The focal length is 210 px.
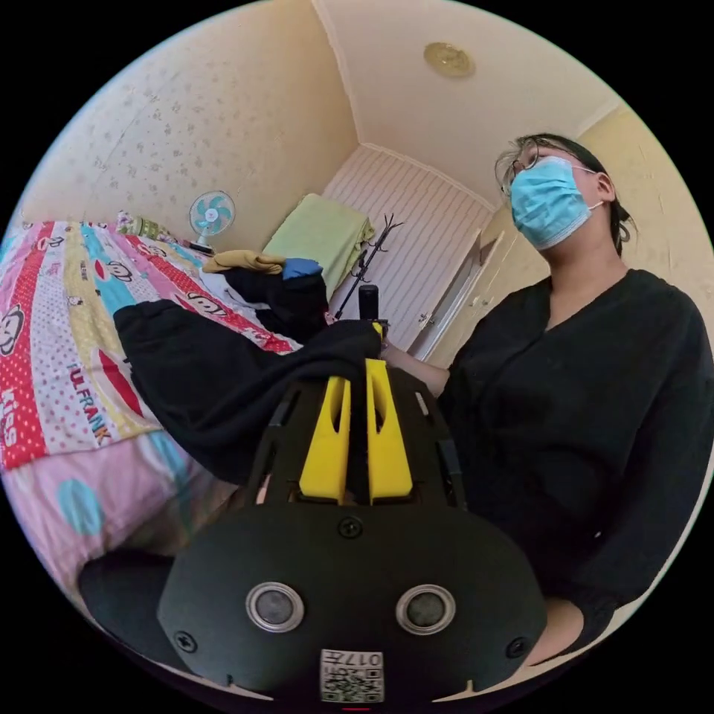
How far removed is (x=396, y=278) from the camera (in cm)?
243.8

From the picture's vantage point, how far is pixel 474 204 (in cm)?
214.6

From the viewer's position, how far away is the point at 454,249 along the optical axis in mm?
2277

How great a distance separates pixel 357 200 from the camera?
2326 millimetres

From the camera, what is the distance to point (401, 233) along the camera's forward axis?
233.4 centimetres

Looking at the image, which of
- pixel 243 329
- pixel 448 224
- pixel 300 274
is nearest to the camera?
pixel 243 329

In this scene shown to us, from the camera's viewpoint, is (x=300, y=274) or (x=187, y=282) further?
(x=300, y=274)

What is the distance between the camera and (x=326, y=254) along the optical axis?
2.256m

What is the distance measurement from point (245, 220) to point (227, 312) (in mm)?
1874

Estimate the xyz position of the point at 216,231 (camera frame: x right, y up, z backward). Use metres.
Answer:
(-1.188, 1.092, -1.277)

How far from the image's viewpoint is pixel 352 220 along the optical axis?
7.162ft

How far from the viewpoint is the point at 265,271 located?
82.9cm

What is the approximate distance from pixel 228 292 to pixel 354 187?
2.699 metres

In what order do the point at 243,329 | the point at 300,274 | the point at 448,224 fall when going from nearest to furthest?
the point at 243,329 → the point at 300,274 → the point at 448,224

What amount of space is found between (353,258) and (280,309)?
1.951 meters

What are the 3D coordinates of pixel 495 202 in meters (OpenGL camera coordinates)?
(1.865, 2.243, -2.022)

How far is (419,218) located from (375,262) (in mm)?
860

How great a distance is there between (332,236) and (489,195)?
224.8 centimetres

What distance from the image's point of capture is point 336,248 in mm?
2244

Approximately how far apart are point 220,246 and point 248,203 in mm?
537

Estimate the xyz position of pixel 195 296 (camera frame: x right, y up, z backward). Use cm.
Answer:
(-62.9, 25.8, -62.5)

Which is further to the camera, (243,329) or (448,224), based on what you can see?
(448,224)
